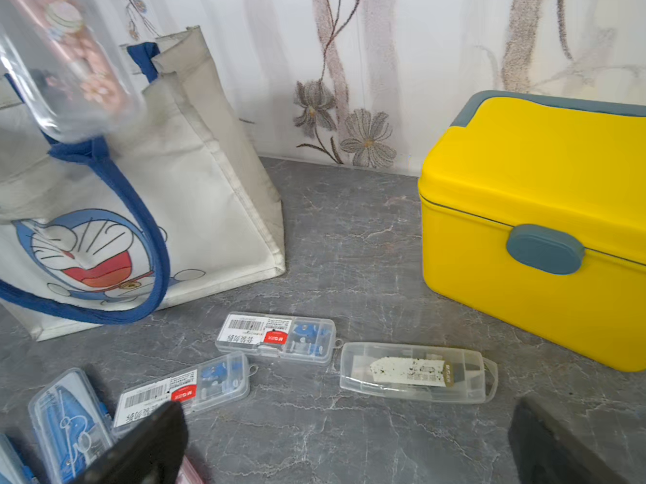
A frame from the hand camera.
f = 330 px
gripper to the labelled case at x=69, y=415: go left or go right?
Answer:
left
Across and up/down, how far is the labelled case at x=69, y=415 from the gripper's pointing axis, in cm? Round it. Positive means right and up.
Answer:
[-27, -20]
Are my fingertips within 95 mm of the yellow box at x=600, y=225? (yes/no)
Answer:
no
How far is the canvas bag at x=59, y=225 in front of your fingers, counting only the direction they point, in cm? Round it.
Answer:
17
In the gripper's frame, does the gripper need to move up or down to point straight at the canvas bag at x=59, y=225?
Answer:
down
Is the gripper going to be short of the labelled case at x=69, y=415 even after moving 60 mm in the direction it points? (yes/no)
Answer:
yes
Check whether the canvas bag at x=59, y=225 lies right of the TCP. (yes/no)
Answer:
no
